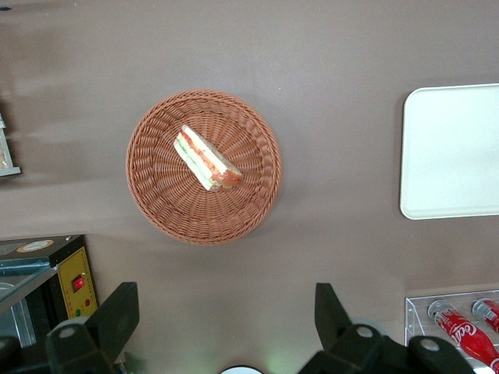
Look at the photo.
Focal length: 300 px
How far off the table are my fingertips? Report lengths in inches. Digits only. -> 18.4
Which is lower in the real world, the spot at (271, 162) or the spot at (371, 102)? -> spot at (371, 102)
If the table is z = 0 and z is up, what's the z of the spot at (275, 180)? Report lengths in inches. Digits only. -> 2.0
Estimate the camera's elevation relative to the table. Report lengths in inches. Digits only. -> 24.3
